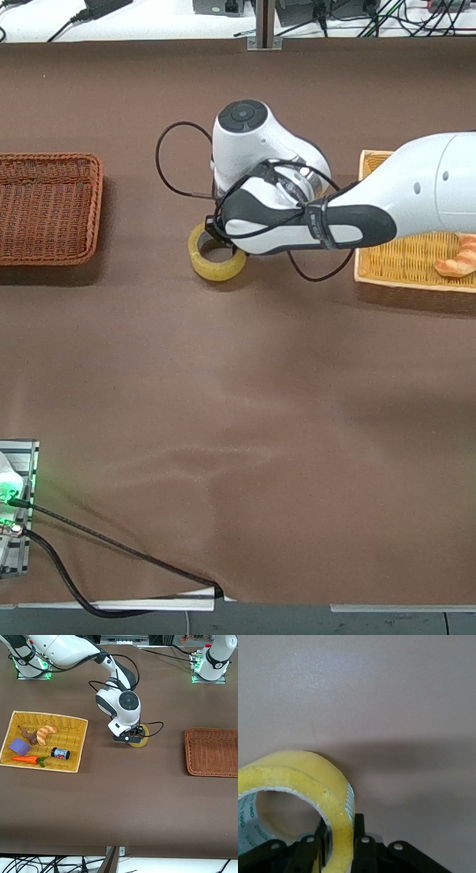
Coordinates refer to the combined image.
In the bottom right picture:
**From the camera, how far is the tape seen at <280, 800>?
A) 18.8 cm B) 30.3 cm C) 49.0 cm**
A

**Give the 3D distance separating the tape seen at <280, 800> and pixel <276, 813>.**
1.4 cm

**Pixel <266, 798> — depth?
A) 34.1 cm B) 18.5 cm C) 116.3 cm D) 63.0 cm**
B

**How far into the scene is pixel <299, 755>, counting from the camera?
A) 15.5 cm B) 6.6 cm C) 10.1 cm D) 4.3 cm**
A

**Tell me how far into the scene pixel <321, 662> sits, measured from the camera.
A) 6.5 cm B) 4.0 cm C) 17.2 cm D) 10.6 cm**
C

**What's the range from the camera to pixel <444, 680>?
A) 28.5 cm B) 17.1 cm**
B

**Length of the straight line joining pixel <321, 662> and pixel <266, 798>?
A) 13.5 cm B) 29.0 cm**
A

